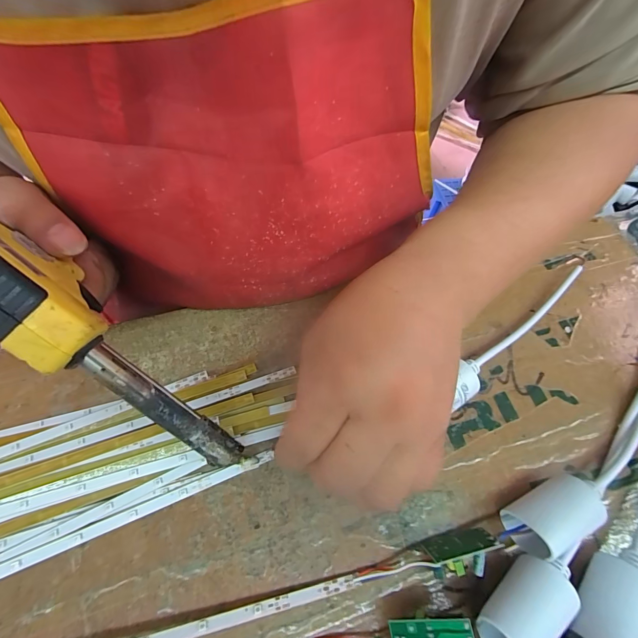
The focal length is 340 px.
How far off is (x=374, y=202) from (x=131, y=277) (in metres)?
0.168

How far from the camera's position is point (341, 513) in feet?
0.625

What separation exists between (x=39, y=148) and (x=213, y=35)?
11.5 cm

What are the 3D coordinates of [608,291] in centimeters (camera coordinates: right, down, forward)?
(23.8, -2.3, 27.6)

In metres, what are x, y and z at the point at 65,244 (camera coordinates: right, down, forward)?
(-0.137, -0.040, 0.182)

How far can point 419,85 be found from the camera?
16.6 cm

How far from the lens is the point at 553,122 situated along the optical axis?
0.686 feet

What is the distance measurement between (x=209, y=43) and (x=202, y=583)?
0.256 meters

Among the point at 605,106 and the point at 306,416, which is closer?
the point at 306,416

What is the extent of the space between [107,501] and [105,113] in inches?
7.90

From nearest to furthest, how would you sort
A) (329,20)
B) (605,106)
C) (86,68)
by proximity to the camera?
(329,20) < (86,68) < (605,106)

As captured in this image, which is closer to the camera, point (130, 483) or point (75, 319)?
point (75, 319)

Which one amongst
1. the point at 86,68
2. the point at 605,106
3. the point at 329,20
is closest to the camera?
the point at 329,20

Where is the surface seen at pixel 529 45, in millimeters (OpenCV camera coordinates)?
(119, -155, 191)

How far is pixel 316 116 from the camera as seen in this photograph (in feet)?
0.508

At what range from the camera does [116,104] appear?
16.7 centimetres

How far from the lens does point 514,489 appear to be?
0.202m

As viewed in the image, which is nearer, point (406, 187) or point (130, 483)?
point (130, 483)

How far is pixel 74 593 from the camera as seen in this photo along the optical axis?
167 mm

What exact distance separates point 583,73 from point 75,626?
40.0 centimetres

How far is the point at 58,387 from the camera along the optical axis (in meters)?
0.215

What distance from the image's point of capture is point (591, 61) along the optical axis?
0.192m

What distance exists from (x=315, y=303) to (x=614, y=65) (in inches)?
8.85
